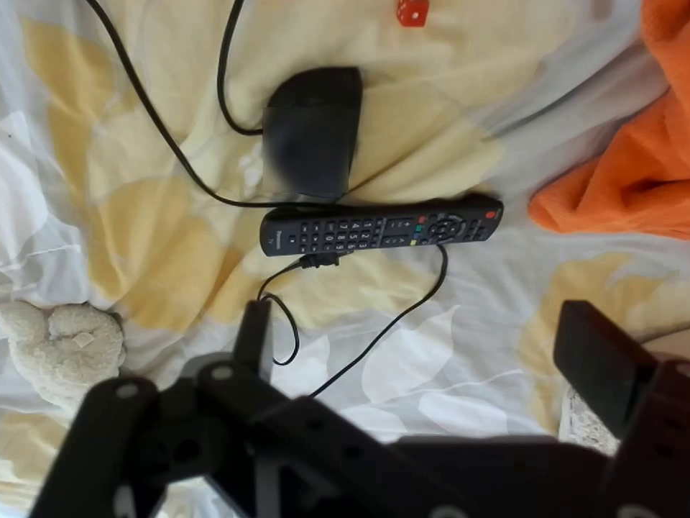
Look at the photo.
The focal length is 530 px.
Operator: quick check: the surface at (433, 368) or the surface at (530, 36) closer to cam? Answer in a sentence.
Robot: Between the surface at (433, 368) and the surface at (530, 36), the one that comes first in depth is the surface at (530, 36).
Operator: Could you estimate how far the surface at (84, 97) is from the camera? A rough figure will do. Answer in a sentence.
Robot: The surface at (84, 97) has a depth from the camera of 37 cm.
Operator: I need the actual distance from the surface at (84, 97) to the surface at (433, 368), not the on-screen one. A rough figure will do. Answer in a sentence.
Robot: The real-world distance between the surface at (84, 97) and the surface at (433, 368) is approximately 49 cm.
